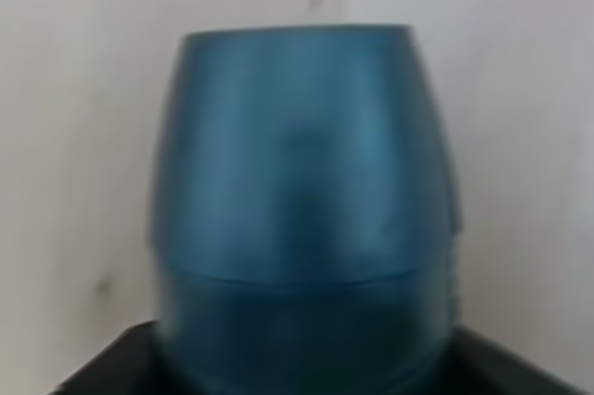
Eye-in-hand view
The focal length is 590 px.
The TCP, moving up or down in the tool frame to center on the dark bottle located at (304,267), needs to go twenty-seven millimetres up.
